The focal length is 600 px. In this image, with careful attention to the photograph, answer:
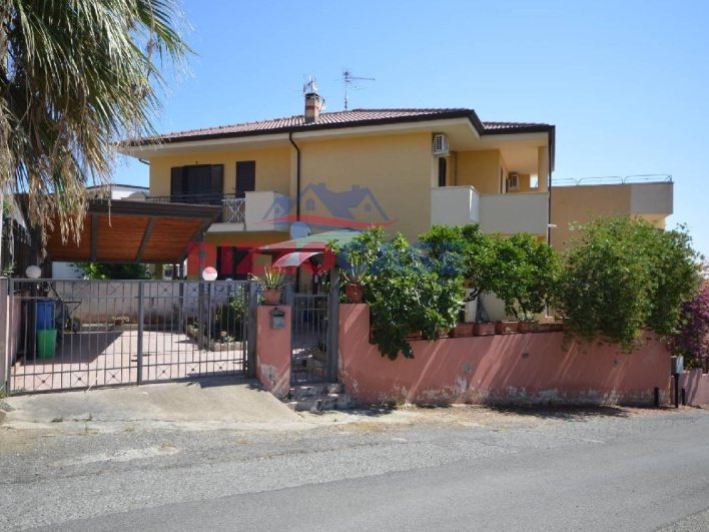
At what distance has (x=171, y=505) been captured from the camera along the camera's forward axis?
503 cm

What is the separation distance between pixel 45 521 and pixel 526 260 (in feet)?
33.8

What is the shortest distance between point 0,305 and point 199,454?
12.2ft

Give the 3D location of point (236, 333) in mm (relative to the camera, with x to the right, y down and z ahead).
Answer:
(-2501, 1425, 12613)

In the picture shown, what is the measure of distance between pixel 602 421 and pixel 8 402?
33.5ft

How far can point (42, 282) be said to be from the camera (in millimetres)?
8314

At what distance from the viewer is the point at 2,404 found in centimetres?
773

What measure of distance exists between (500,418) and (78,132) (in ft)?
27.3

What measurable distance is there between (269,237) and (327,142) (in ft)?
12.6

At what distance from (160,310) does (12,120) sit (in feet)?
35.4

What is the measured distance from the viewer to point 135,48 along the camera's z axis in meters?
7.32

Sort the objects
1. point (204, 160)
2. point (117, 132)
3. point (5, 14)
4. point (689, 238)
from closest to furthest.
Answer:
point (5, 14), point (117, 132), point (689, 238), point (204, 160)

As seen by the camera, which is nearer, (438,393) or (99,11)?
(99,11)

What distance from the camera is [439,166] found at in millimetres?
18897

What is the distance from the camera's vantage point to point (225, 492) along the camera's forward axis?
5457mm

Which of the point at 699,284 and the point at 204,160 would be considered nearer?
the point at 699,284

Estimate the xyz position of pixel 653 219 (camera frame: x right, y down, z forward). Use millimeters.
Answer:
(11424, -1762, 23165)

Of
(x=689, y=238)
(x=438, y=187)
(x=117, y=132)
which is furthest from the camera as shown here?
(x=438, y=187)

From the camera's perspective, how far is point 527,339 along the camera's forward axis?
1280 cm

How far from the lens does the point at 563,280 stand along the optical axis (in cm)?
1278

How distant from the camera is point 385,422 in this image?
373 inches

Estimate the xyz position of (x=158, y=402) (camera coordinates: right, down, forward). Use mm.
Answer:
(-2858, 1988, 8633)
